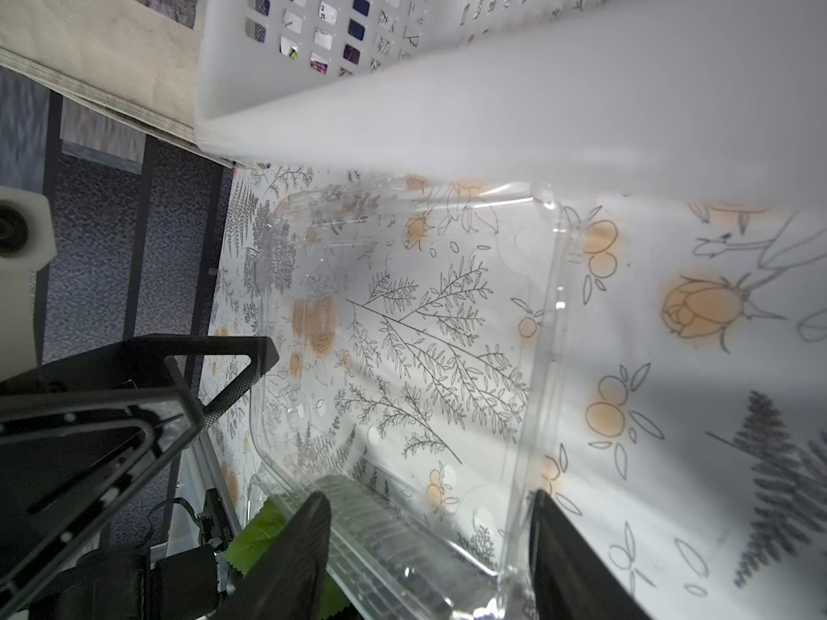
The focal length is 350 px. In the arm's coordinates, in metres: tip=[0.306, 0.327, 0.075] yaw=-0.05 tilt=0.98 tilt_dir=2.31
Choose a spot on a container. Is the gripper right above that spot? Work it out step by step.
Container: at (399, 416)
Going straight down, the gripper lands at: (539, 469)
Error right in the image ≈ -0.087 m
Error up in the image ≈ 0.012 m
Image right, in the arm's axes = (cos(yaw), sin(yaw)) = (cos(-0.05), sin(-0.05)) = (0.999, -0.050)
Image up, in the arm's axes = (-sin(yaw), cos(yaw)) = (0.050, 0.999)
Move = error right * image right + error up * image up = -0.087 * (0.999, -0.050) + 0.012 * (0.050, 0.999) = (-0.086, 0.016) m
New position = tip + move = (0.306, 0.327) + (-0.086, 0.016) = (0.220, 0.343) m
Length of the move = sqrt((-0.086)^2 + 0.016^2) = 0.087 m
Lined up (within 0.02 m)? 0.087 >= 0.02, so no
